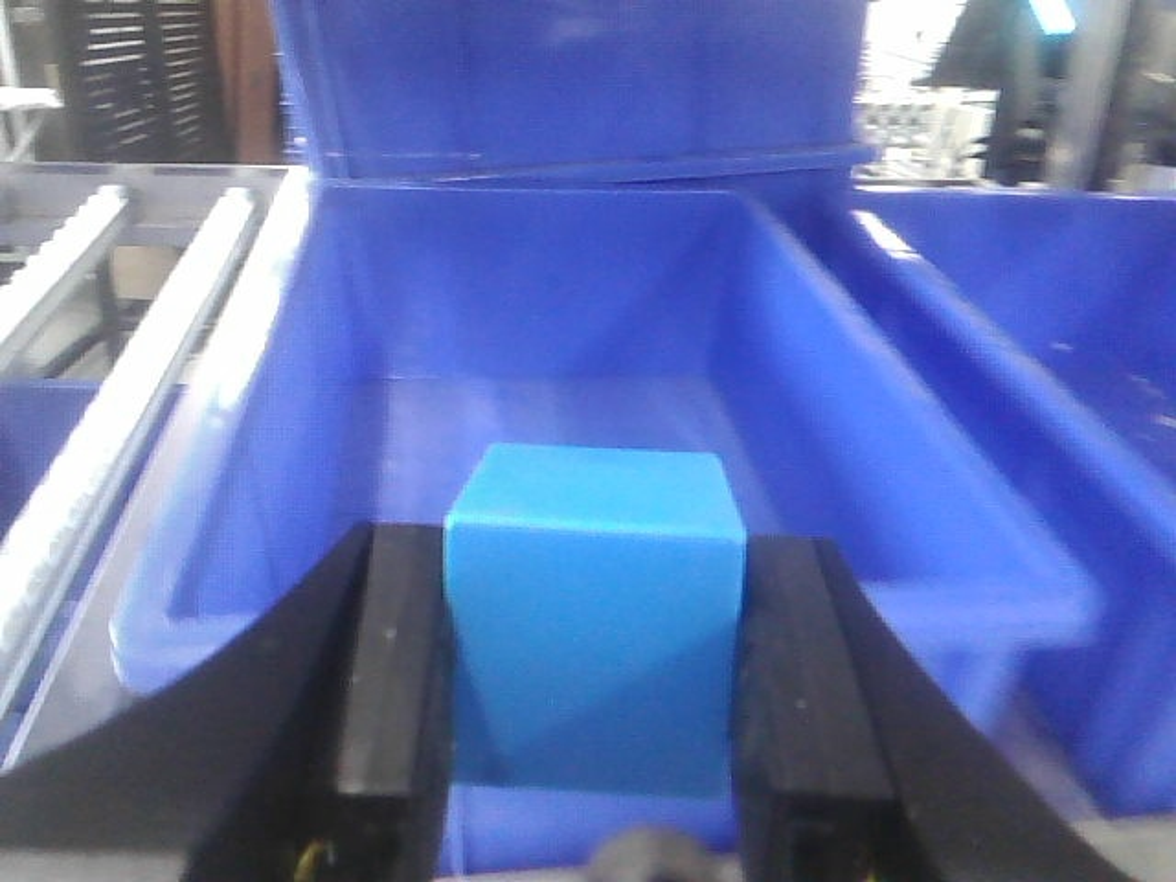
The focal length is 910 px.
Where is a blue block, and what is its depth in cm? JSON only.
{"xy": [594, 561], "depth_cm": 10.2}
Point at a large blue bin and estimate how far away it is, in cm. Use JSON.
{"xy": [1035, 322], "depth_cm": 82.2}
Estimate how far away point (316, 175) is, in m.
0.703
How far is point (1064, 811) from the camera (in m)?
0.434
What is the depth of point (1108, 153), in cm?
107.6
